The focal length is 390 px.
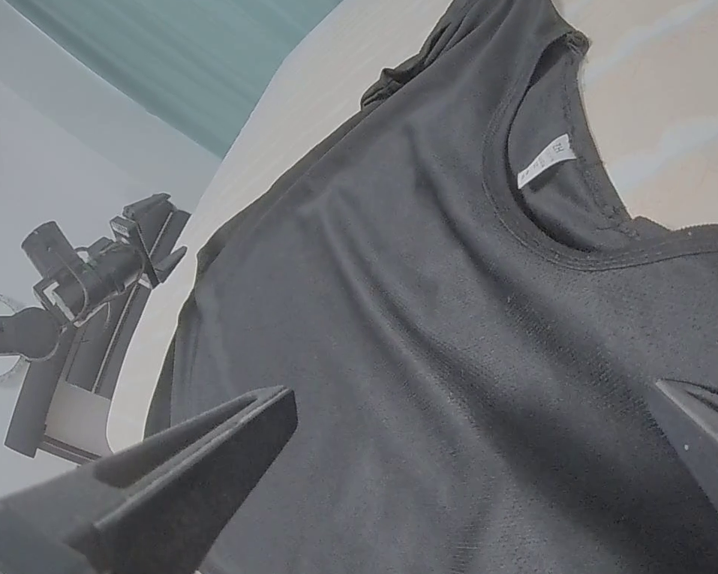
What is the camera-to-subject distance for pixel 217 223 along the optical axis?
0.716 m

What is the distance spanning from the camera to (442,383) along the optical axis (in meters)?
0.162

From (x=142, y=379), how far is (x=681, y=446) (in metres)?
0.794

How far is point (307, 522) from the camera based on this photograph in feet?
0.646

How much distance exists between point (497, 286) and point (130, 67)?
2776mm

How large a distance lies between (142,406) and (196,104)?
2255mm

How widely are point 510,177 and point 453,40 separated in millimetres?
187

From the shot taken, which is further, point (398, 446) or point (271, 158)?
point (271, 158)

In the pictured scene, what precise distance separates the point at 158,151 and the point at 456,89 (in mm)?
2692

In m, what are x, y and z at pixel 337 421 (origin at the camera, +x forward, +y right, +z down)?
(0.211, -0.013, 0.071)

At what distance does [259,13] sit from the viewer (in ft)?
5.407

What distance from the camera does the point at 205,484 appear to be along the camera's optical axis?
0.242 ft

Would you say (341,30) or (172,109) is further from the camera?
(172,109)

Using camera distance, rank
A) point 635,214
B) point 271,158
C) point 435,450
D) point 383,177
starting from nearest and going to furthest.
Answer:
point 635,214 < point 435,450 < point 383,177 < point 271,158

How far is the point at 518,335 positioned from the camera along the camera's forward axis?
14.2cm

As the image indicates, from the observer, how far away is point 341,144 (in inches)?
13.92

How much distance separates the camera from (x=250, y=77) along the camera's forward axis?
6.703 ft

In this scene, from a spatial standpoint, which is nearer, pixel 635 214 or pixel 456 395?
pixel 635 214

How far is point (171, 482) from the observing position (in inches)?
2.56

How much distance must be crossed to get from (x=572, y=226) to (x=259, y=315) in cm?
27.3

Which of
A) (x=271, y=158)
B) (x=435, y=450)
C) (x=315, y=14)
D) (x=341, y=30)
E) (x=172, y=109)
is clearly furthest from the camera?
(x=172, y=109)

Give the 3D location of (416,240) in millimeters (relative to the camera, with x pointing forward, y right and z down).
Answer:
(218, 32, -26)

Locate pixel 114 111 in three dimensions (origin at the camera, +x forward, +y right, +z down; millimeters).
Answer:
(2218, -1626, -1008)
